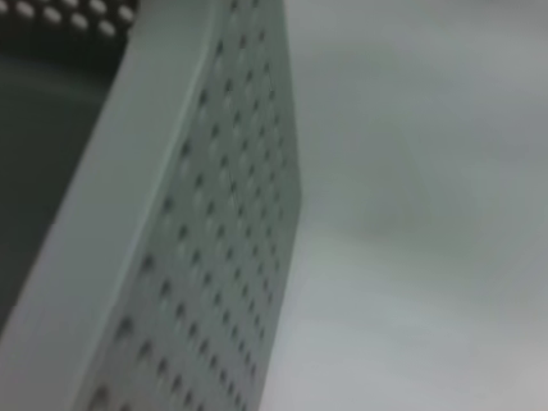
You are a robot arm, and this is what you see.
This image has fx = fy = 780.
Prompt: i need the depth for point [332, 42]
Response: 29.7 centimetres

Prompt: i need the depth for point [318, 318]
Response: 24.5 centimetres

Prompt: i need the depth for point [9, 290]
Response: 25.5 centimetres

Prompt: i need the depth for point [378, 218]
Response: 26.0 centimetres

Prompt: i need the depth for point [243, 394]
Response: 19.4 centimetres

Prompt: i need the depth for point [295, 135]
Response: 21.8 centimetres

